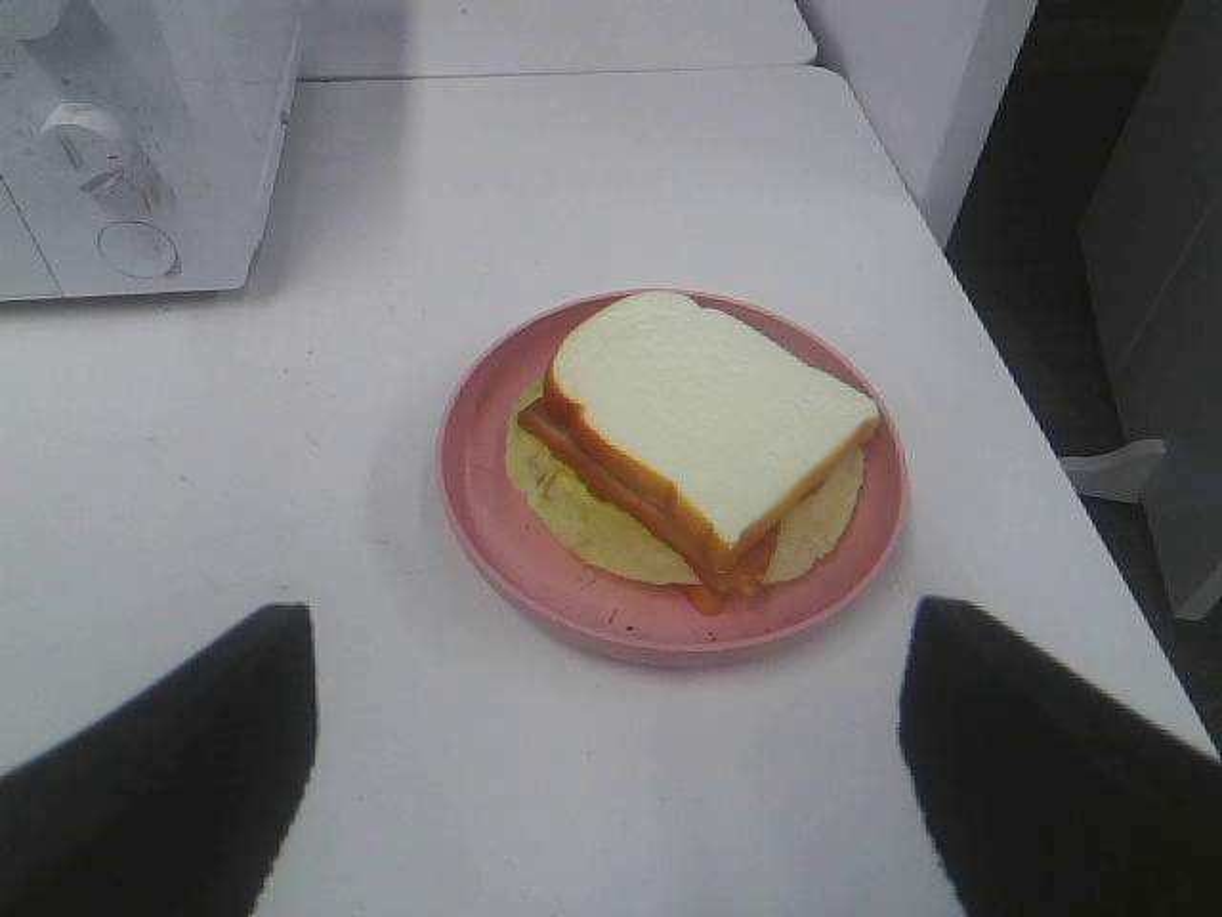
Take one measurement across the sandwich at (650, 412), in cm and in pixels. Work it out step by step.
True size ≈ 12.8 cm
Edge pixels: (558, 349), (793, 509)
Size in pixels = √((793 - 558)² + (509 - 349)²) = 284 px
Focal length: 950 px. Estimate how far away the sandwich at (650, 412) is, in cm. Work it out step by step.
Distance from the camera = focal length × true size / size in pixels = 950 × 12.8 / 284 = 42.8 cm
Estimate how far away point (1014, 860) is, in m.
0.095
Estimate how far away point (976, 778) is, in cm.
10.2
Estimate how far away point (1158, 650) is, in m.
0.401
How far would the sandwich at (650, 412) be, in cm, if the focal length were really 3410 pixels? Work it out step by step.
Distance from the camera = focal length × true size / size in pixels = 3410 × 12.8 / 284 = 153.7 cm
